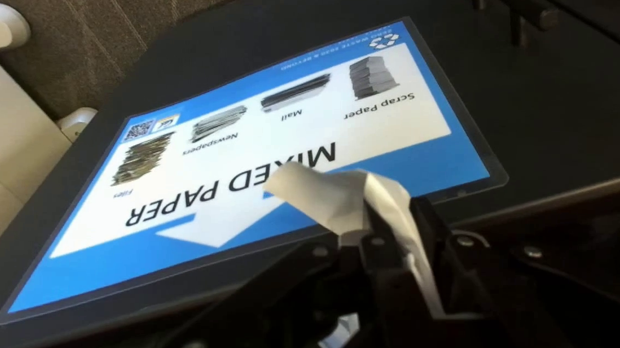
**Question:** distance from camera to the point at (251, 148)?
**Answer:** Depth: 0.28 metres.

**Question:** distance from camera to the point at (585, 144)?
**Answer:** Depth: 0.18 metres.

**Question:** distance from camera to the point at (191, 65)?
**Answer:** Depth: 0.48 metres.

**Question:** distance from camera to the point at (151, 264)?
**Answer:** Depth: 0.23 metres.

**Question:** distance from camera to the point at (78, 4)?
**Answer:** Depth: 0.75 metres.

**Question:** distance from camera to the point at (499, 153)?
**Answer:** Depth: 0.19 metres.

